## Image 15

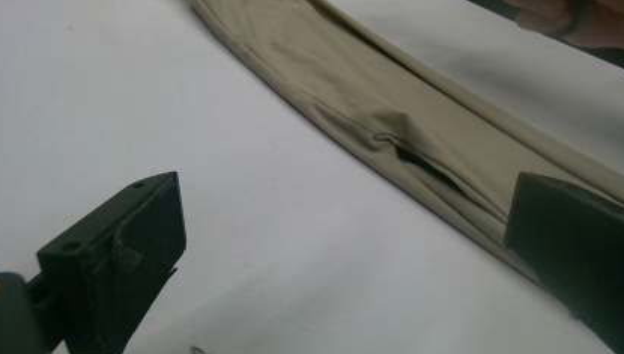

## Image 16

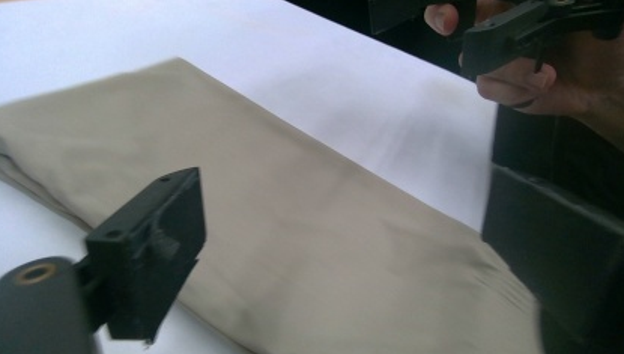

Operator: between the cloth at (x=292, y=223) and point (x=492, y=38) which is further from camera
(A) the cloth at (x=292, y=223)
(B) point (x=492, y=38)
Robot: (A)
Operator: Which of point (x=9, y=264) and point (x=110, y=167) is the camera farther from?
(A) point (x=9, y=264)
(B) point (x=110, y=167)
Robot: (B)
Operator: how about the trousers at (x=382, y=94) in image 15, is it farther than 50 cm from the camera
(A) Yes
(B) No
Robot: (B)
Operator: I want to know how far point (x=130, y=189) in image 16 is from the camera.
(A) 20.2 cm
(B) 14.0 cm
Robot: (A)
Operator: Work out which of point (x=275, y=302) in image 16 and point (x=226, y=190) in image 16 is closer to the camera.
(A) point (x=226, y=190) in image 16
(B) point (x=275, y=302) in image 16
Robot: (B)
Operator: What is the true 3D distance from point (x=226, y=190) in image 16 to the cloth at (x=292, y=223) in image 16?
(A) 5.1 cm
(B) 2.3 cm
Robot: (A)
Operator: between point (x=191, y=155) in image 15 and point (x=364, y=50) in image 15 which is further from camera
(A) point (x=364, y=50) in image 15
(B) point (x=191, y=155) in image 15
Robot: (A)
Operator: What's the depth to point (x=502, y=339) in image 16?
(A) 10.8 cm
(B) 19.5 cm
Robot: (B)
